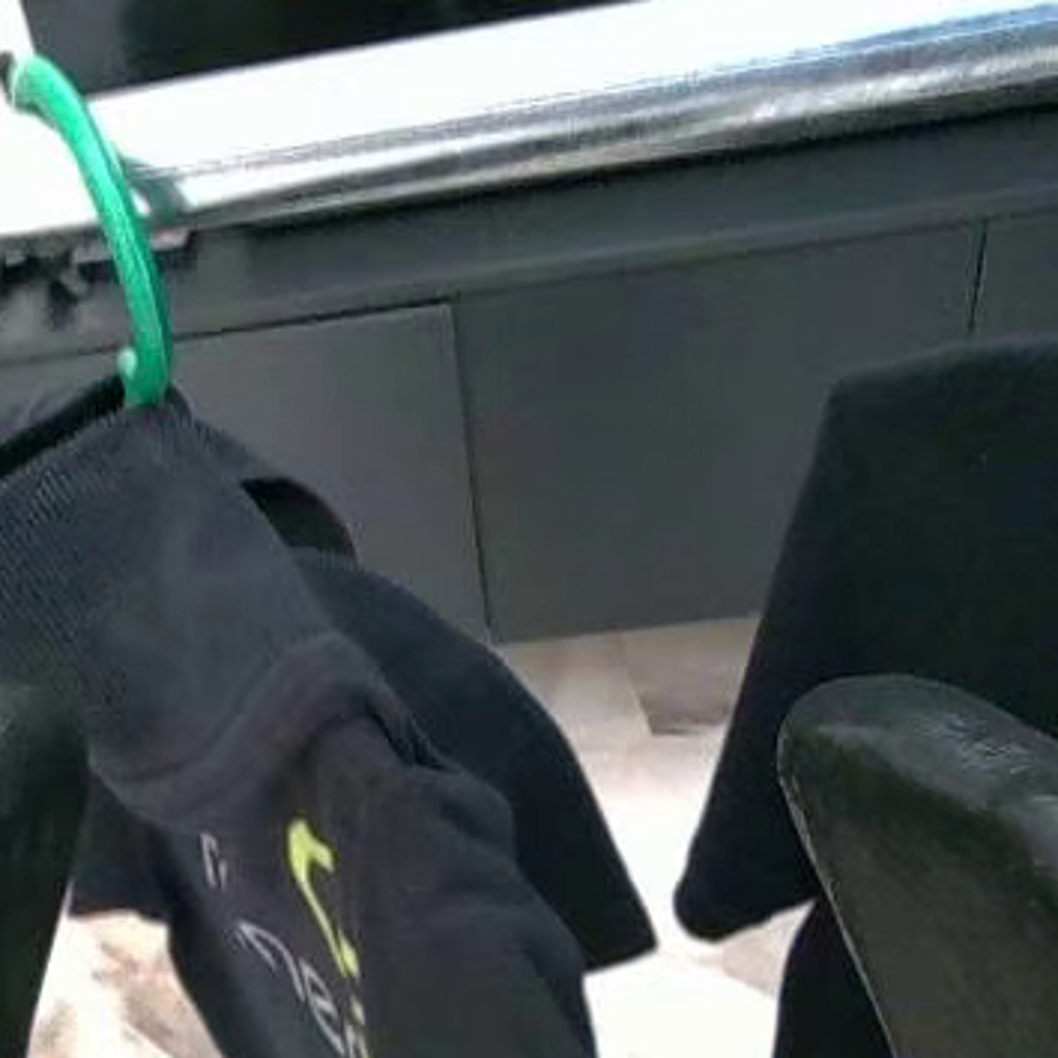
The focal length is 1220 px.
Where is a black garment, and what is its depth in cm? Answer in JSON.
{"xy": [303, 820], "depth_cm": 19.5}
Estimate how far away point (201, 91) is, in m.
0.172
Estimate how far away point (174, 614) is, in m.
0.199
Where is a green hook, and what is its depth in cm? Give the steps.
Pixel: (112, 234)
Endpoints: (36, 53), (168, 390)
Apparent size = √((168 − 36)² + (390 − 53)²) = 362 px
Physical size ≈ 5.4 cm
Distance from the camera = focal length × physical size ÷ apparent size = 1220 × 5.4 ÷ 362 = 18.2 cm
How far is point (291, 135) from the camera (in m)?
0.172
